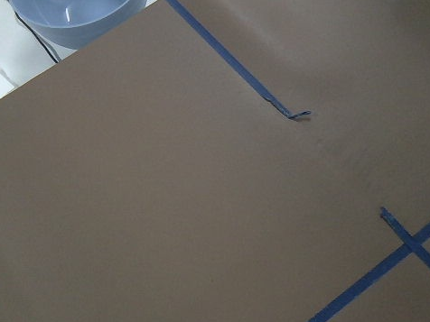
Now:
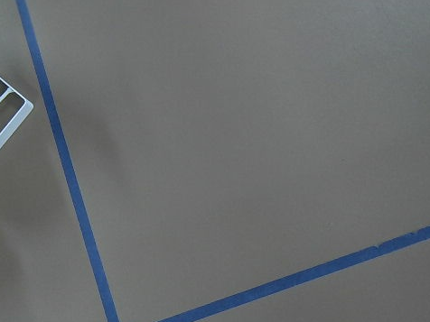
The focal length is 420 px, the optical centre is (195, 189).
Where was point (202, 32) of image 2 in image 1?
[62, 194]
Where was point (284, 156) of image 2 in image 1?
[158, 291]
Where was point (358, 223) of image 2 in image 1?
out of view
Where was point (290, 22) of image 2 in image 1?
[137, 166]
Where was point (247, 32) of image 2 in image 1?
[101, 185]
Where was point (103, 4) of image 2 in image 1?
out of view
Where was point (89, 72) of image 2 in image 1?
out of view
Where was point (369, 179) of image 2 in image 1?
[241, 291]
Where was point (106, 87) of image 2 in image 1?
out of view
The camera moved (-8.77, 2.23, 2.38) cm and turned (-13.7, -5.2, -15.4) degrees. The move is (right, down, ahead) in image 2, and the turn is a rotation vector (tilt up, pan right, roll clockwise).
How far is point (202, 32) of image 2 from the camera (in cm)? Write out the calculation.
Match in image 1: (62, 194)
Lens distortion: small
Without the rotation = (62, 194) rotated by (13.7, 5.2, 15.4) degrees = (116, 63)
Shift in x = 116 - 202 = -86 px
Pixels from centre = 116 - 195 = -79 px
Depth = (focal length * move right - pixels from centre * move ahead) / shift = (420 * (-8.77) - (-79) * 2.38) / (-86) = (-3683.4 - (-188.02)) / (-86) = -3495.38 / (-86) = 40.6 cm
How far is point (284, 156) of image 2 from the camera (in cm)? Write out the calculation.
Match in image 1: (158, 291)
Lens distortion: small
Without the rotation = (158, 291) rotated by (13.7, 5.2, 15.4) degrees = (185, 182)
Shift in x = 185 - 284 = -99 px
Pixels from centre = 185 - 195 = -10 px
Depth = (focal length * move right - pixels from centre * move ahead) / shift = (420 * (-8.77) - (-10) * 2.38) / (-99) = (-3683.4 - (-23.8)) / (-99) = -3659.6 / (-99) = 37.0 cm
